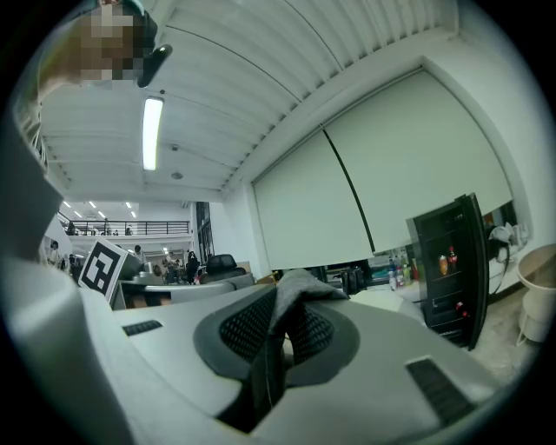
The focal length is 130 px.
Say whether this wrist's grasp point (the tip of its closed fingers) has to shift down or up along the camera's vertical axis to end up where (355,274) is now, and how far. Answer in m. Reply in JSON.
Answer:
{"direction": "down", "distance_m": 0.515}

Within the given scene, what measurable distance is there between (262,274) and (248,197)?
1461mm

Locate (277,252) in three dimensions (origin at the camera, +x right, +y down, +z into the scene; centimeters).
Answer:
(-2.9, 53.8, 217.3)

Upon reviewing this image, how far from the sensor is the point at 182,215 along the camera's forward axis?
5844mm

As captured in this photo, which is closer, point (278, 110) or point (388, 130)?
point (388, 130)

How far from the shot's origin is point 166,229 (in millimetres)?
5265

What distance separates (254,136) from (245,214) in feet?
4.577

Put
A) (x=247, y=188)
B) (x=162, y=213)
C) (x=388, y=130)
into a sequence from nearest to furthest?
(x=388, y=130), (x=247, y=188), (x=162, y=213)

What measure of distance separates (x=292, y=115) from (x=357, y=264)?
89.64 inches

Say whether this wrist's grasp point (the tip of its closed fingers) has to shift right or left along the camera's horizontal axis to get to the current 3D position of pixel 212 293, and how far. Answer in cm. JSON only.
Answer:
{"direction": "left", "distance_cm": 6.4}

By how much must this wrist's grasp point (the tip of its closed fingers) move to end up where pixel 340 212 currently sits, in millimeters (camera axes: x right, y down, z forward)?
(723, -147, 1334)

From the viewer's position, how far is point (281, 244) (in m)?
2.102

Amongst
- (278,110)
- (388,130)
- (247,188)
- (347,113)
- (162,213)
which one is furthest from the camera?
(162,213)

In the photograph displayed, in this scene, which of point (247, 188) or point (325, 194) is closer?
point (325, 194)

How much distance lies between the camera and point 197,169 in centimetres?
223.9

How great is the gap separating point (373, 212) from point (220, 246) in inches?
141.15

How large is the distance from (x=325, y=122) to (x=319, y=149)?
0.401m

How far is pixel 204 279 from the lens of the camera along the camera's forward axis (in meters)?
1.187

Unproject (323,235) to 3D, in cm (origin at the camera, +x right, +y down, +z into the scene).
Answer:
(55.7, 19.4, 159.8)

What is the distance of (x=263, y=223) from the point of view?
242.6cm

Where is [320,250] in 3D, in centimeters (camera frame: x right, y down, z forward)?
(52.6, 38.9, 162.9)

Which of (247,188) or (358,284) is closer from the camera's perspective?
(358,284)

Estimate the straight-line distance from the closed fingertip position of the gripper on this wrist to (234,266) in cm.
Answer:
146.0

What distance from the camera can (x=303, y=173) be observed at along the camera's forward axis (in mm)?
1796

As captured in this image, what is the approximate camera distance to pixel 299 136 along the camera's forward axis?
172.1 centimetres

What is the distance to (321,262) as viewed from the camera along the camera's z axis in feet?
5.262

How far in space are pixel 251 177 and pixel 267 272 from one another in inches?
72.43
